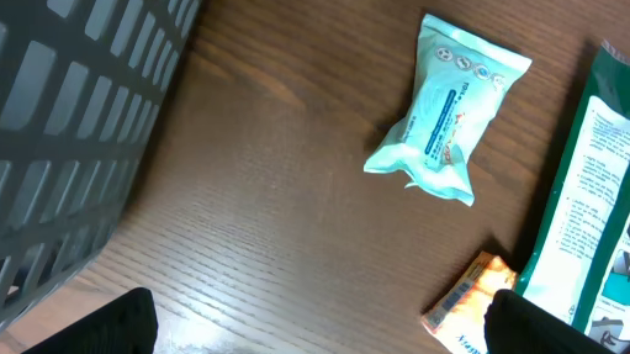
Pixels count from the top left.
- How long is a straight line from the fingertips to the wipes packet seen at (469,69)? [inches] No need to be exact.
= 10
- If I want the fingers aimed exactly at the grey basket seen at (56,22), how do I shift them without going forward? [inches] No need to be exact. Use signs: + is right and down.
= (-3, -2)
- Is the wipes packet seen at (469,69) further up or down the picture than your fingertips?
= up
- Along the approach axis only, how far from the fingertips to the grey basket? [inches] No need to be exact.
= 2
